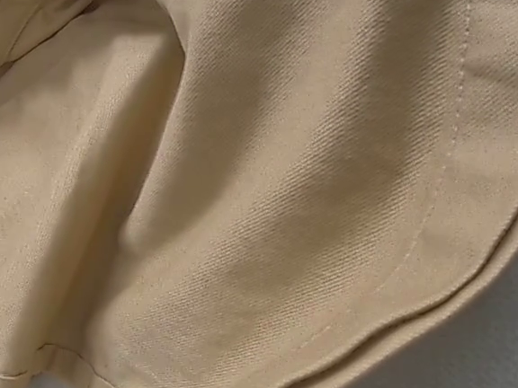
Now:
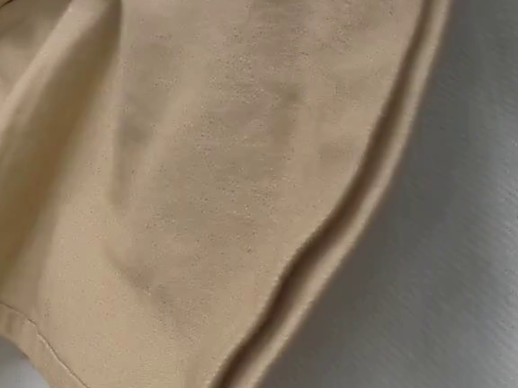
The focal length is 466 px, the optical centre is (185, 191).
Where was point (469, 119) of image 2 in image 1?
out of view
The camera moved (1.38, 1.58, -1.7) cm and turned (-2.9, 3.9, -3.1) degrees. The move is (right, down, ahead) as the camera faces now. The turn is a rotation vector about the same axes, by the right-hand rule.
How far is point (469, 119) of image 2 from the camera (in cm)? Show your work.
Same point in image 1: out of view, so can't triangulate
Depth ≈ 9.4 cm
